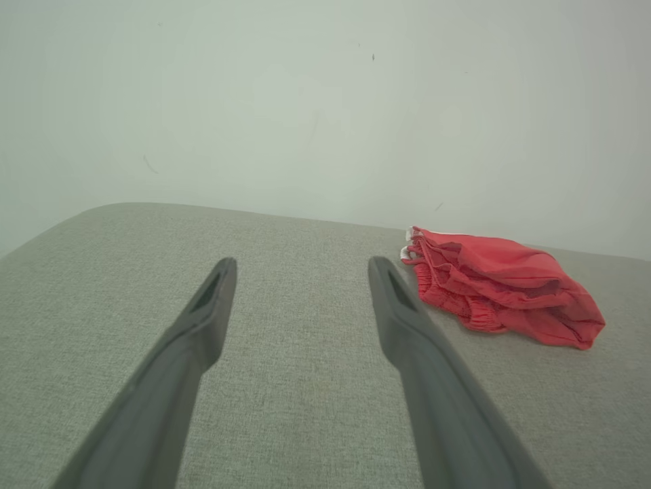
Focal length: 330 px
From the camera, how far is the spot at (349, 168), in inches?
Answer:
around 25.3 in
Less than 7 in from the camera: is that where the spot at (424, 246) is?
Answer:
no
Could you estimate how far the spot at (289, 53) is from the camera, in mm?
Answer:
around 561 mm
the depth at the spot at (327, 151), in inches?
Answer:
around 24.8 in
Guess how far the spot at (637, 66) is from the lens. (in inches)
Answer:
around 23.2 in
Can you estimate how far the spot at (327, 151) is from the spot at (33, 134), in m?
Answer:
around 0.580 m
